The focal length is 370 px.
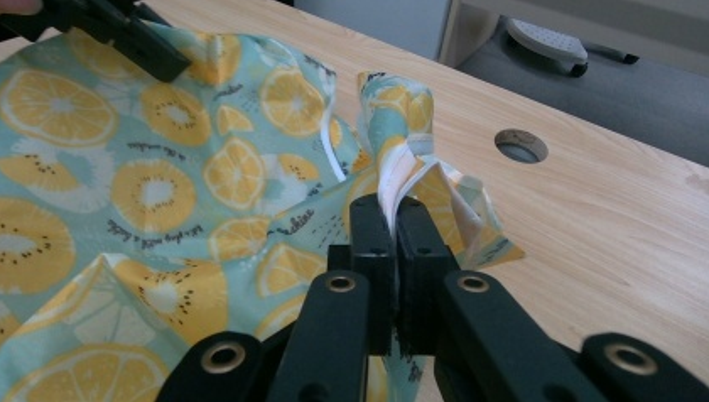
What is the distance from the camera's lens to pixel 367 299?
0.217ft

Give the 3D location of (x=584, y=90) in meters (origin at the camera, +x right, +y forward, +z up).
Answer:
(0.934, 1.481, 0.448)

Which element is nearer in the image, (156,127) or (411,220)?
(411,220)

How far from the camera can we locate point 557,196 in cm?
30.2

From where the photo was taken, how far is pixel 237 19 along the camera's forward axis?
0.494m

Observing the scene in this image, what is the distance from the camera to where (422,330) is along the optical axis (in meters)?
0.080

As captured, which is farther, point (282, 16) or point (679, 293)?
point (282, 16)

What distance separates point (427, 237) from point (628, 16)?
51.76 inches

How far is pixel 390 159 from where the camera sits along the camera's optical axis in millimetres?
118

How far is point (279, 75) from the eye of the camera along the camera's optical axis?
0.854ft

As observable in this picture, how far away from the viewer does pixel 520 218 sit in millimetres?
285

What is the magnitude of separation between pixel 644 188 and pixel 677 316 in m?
0.123

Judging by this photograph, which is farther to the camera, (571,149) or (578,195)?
(571,149)

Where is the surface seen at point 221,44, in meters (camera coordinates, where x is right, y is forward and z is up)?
(-0.089, 0.245, 0.105)

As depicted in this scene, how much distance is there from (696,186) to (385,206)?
0.362m

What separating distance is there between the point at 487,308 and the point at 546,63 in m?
1.867

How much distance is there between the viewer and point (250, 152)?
252mm

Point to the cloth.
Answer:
(147,183)
